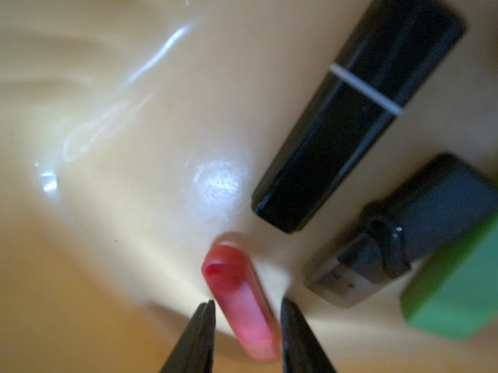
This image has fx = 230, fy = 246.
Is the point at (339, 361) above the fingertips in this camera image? No.
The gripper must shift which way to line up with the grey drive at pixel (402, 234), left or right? Confirmed: right.
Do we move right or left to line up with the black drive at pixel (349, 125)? Right, that's it.
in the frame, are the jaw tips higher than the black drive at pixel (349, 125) No.
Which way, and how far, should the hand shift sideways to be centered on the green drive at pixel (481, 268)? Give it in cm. I'd say 6.2 cm to the right.
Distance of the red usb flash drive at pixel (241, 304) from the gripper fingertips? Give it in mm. Distance is 14 mm.
